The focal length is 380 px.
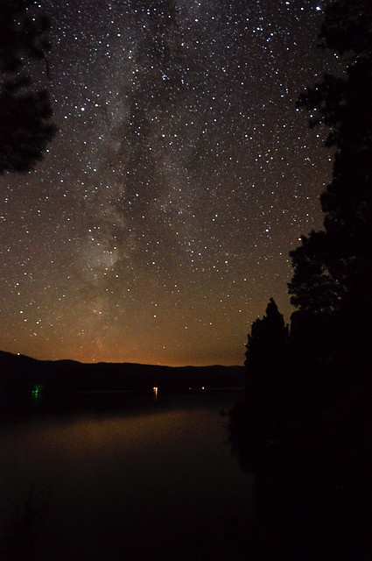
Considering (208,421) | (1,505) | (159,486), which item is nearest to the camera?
(1,505)

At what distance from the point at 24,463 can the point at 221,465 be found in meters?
13.6

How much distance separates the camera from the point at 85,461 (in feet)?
87.0

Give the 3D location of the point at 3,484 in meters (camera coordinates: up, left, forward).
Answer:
(-10.19, 9.16, 18.95)

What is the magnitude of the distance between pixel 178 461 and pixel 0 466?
11.5 metres

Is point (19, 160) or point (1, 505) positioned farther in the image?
point (1, 505)

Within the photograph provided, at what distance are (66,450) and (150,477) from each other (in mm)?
13699

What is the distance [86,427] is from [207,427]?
53.6ft

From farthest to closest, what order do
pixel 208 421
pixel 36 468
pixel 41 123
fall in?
1. pixel 208 421
2. pixel 36 468
3. pixel 41 123

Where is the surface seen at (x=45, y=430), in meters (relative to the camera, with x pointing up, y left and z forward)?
(-17.98, 16.88, 45.34)

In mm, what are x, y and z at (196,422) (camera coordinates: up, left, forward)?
(-18830, -1391, 50125)

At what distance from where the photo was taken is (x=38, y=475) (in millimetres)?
21828

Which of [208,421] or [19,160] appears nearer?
[19,160]

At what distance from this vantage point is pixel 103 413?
6988 cm

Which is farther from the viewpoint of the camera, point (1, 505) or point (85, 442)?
point (85, 442)

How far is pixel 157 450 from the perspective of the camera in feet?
98.0

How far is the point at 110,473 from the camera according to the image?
2223 centimetres

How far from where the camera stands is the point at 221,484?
17.4m

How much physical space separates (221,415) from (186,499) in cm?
4435

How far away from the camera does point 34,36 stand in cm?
758

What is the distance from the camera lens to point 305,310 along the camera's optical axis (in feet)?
59.7

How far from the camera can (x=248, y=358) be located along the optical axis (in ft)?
122

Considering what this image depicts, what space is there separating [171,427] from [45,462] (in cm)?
2239
